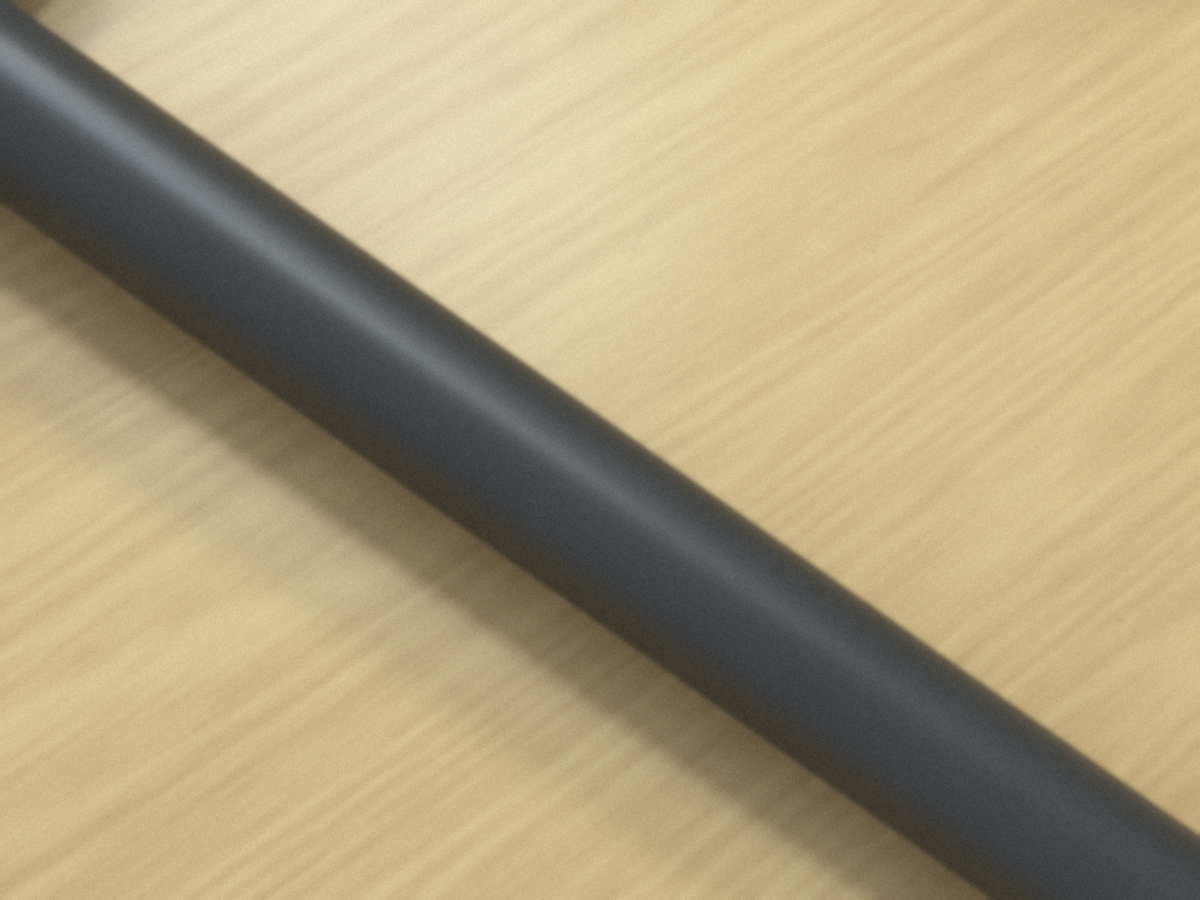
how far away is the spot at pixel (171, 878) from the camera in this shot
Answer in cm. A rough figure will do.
Roughly 30 centimetres.
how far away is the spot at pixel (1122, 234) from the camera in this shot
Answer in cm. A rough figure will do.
Roughly 35 centimetres.
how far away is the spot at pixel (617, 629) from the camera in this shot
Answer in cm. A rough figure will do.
Roughly 31 centimetres.
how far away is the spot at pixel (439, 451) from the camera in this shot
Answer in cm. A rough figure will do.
Roughly 30 centimetres.
